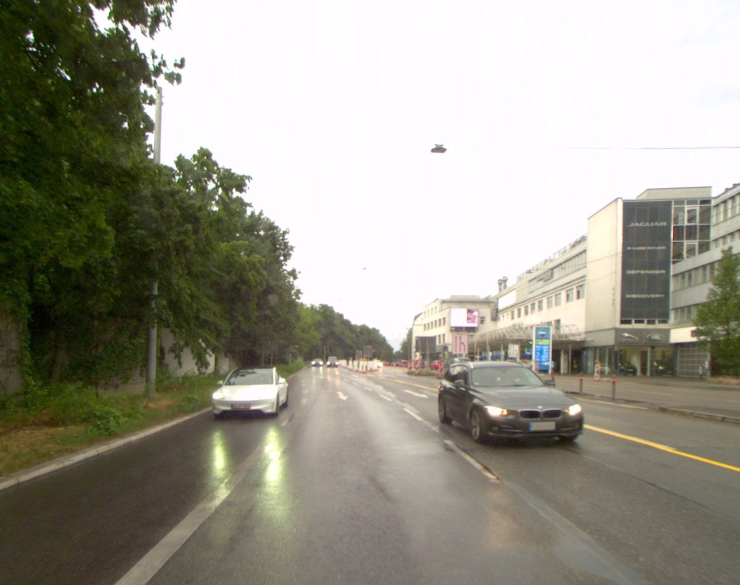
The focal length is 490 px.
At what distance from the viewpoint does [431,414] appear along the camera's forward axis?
14.0m

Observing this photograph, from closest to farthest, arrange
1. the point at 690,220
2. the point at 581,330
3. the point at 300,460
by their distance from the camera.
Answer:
the point at 300,460
the point at 690,220
the point at 581,330

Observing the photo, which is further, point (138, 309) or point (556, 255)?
point (556, 255)

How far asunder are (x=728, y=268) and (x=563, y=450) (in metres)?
39.0

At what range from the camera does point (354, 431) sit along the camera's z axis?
11.0 meters

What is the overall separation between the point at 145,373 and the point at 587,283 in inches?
2297

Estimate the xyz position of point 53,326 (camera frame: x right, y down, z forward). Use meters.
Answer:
(-10.30, 1.12, 15.22)

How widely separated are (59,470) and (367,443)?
5350mm

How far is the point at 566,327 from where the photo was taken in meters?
69.8

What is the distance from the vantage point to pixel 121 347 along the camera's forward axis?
1669cm

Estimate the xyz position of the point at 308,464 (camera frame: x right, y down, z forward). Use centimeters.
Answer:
(-102, 281, 766)

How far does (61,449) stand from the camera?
820 cm

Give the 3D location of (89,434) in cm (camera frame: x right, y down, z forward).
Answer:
(-599, 298, 970)

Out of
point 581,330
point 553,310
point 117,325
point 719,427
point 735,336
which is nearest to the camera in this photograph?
point 719,427

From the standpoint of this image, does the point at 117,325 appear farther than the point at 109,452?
Yes

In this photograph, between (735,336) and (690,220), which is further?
(690,220)

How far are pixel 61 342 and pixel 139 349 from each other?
3.55m

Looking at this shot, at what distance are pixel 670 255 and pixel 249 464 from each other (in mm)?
57648

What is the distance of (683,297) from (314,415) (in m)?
50.3

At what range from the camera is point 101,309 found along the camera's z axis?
1470cm

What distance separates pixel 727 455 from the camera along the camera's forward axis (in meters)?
8.28

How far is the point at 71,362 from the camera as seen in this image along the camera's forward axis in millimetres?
15499

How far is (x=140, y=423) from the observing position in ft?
37.2
